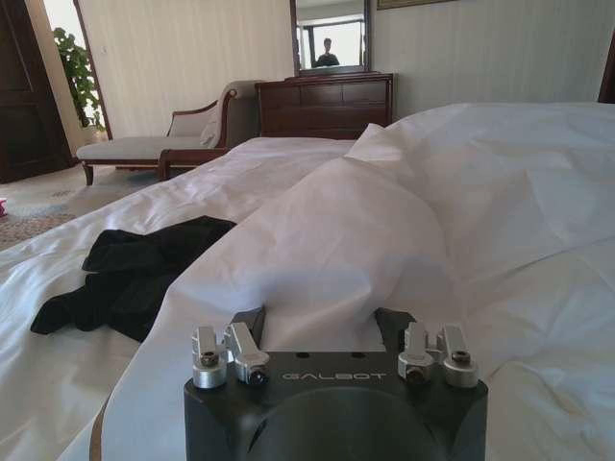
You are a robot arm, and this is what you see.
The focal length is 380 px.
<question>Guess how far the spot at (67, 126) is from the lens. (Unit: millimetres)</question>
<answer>Maybe 4761 millimetres.</answer>
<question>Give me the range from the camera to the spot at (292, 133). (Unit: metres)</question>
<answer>Depth: 3.239 metres.</answer>
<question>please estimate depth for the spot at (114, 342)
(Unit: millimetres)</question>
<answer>Its depth is about 456 millimetres.</answer>
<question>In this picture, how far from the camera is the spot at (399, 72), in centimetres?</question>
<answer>I'd say 324.7 centimetres.</answer>
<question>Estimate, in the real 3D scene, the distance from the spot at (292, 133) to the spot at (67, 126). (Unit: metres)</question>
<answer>Roughly 3.315 metres.</answer>
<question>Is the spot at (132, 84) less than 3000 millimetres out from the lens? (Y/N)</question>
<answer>N</answer>
